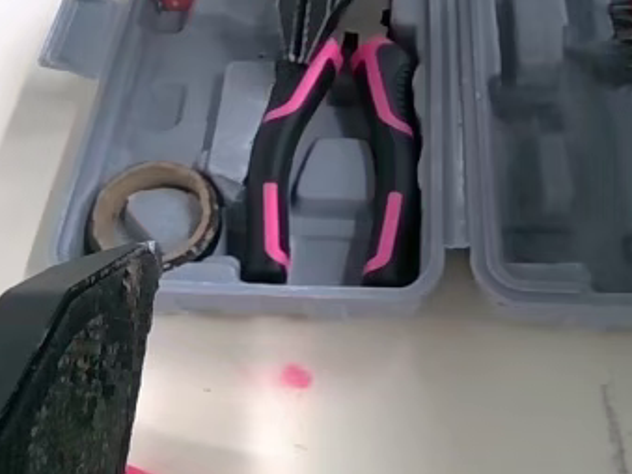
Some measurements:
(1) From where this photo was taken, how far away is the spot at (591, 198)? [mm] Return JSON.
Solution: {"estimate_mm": 230}
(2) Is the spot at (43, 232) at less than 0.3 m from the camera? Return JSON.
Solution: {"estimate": true}
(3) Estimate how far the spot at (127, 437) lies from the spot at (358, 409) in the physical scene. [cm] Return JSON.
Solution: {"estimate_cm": 12.8}
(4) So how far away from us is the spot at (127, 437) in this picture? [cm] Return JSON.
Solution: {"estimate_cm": 9.3}
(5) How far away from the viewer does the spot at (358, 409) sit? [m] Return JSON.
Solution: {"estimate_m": 0.214}
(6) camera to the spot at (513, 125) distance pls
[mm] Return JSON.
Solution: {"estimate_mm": 247}
